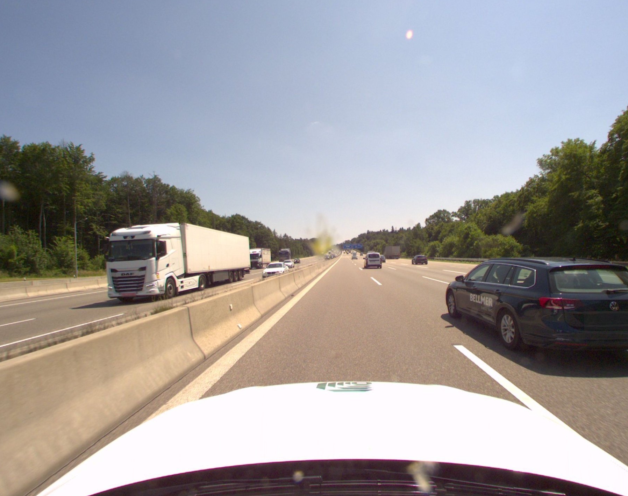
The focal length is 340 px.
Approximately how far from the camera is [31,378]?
2618mm

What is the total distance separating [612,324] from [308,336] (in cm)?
460

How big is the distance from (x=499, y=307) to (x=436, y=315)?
3.05 metres

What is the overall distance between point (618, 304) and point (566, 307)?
0.60 m

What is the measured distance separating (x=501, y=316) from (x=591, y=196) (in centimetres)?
4641

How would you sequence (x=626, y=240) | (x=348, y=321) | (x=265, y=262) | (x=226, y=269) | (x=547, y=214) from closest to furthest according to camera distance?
(x=348, y=321), (x=226, y=269), (x=626, y=240), (x=547, y=214), (x=265, y=262)

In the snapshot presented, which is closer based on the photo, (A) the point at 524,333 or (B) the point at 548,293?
(B) the point at 548,293

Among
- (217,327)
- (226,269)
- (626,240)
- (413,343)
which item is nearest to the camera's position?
(413,343)

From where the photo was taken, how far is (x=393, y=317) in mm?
8090

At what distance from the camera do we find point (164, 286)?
1794 centimetres

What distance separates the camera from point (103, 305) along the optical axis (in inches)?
662

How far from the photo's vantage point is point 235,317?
7.13 m

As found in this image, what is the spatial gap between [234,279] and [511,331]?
2544cm

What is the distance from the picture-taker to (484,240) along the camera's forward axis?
56462 mm

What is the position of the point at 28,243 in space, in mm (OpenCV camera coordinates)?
(-42806, -654, 54750)

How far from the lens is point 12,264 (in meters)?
51.7

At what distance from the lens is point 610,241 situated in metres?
36.9

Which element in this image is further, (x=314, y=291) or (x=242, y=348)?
(x=314, y=291)

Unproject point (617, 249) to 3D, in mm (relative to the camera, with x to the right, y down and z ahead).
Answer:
(35862, 121, 37361)

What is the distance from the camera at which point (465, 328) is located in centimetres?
667

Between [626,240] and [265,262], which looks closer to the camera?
[626,240]

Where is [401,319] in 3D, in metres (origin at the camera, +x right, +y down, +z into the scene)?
(2.07, 1.65, 7.78)

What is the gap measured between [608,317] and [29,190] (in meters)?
95.1
